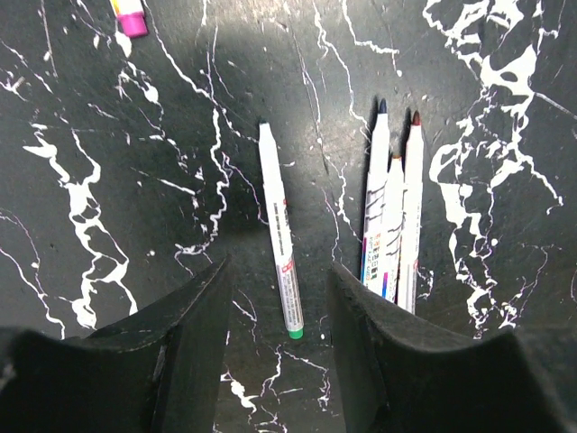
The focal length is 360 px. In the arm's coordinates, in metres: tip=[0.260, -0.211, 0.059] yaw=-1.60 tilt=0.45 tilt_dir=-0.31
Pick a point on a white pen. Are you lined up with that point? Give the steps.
White pen: pixel (275, 198)
Where the gripper would land: (269, 226)
Offset right in the picture ≈ 0.004 m
Offset up in the picture ≈ 0.015 m
Picture right, in the arm's axes = (cos(yaw), sin(yaw)) = (cos(-1.60), sin(-1.60)) = (-0.029, -1.000)
Picture up, in the arm's axes = (-sin(yaw), cos(yaw)) = (1.000, -0.029)
Move = offset right · picture right + offset up · picture up = 0.004 · (-0.029, -1.000) + 0.015 · (1.000, -0.029) = (0.015, -0.004) m
Goal = tip + move = (0.260, -0.211) + (0.015, -0.004) = (0.275, -0.215) m
Length of the move = √(0.015² + (-0.004)²) = 0.016 m
Lined up (within 0.02 m)? 0.016 < 0.02, so yes
